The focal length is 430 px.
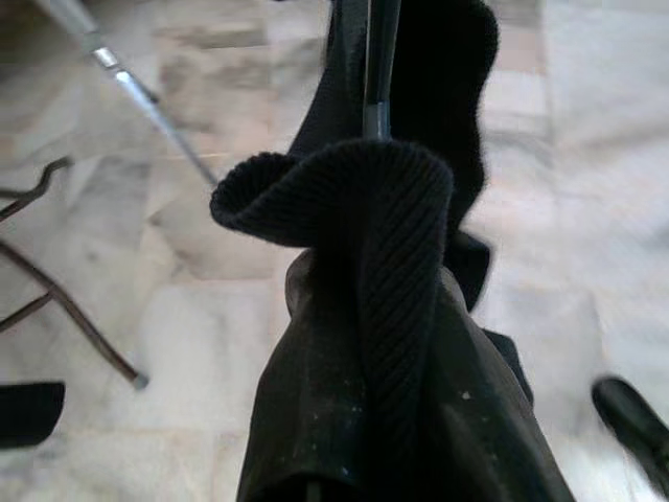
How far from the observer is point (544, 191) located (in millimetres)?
849

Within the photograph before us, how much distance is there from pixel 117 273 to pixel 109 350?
7.87 inches

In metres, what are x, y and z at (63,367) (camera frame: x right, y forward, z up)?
(-0.570, 0.867, -0.240)

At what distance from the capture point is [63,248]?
0.961 meters

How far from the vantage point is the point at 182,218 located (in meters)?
0.943

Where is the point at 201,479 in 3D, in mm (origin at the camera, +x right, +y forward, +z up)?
(-247, 753, -409)

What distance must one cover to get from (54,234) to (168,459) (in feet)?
1.926

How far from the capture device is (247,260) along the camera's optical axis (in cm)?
88.5

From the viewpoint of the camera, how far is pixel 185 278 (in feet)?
2.925

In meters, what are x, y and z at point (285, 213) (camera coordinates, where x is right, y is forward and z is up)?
(-0.008, 0.066, 0.006)

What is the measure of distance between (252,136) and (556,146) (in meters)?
0.671

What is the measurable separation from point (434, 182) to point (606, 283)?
846mm

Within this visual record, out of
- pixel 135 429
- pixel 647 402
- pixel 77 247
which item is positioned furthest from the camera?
pixel 77 247

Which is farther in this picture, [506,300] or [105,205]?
[105,205]

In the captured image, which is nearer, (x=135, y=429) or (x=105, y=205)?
(x=135, y=429)

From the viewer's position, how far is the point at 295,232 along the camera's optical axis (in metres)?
0.070

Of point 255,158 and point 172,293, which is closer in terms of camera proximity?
point 255,158

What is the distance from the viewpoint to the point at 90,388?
0.844 metres

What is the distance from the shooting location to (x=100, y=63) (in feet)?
2.342

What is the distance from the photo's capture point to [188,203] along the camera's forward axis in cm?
95.4

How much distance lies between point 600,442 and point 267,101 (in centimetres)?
95.8

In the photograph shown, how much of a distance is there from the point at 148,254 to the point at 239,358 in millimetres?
319

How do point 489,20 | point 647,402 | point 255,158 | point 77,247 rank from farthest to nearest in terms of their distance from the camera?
1. point 77,247
2. point 647,402
3. point 489,20
4. point 255,158
